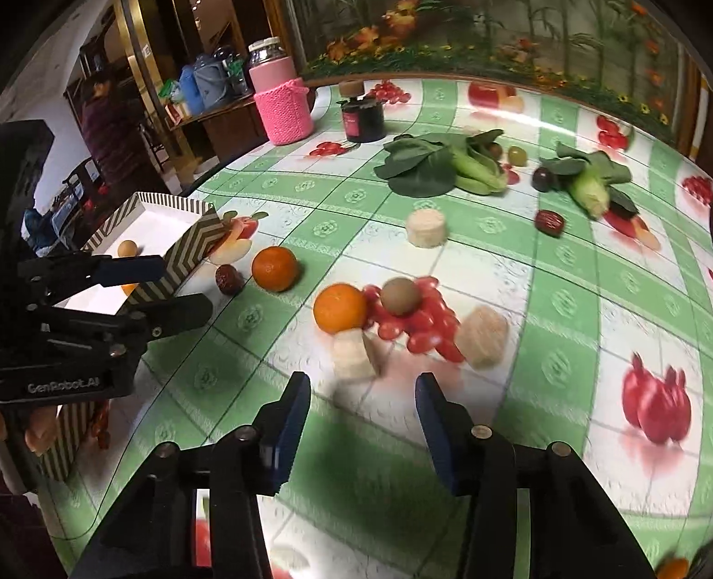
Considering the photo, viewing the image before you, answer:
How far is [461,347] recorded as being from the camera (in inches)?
5.56

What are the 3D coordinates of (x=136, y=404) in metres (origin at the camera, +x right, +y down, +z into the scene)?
(-0.167, 0.083, 0.151)

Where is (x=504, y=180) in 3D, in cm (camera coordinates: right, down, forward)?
(13.3, -10.2, 21.7)

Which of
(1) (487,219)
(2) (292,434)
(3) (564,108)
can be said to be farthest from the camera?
(3) (564,108)

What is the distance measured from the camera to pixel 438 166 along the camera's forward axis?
0.231 meters

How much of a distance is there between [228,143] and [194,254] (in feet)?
4.890

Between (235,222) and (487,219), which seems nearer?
(487,219)

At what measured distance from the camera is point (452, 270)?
183mm

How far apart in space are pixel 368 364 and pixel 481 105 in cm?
42.7

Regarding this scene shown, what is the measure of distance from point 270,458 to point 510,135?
0.451 m

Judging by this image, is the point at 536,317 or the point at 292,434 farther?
the point at 536,317

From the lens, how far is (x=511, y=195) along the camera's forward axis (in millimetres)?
231

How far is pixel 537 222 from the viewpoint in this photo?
192mm

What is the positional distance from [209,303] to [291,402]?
0.078m

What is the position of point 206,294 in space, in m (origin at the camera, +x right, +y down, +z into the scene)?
(-0.124, 0.003, 0.210)

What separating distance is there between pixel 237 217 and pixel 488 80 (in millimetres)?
1051

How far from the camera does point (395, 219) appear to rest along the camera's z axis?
0.741 feet

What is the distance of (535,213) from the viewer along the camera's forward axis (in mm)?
211

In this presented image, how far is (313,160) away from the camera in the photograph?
0.337 metres

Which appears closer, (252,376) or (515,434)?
(515,434)

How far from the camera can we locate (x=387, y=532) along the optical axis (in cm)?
9.3

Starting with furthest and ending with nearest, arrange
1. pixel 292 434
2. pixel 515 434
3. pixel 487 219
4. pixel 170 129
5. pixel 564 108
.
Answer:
1. pixel 170 129
2. pixel 564 108
3. pixel 487 219
4. pixel 515 434
5. pixel 292 434

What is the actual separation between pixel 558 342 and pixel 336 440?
139 mm
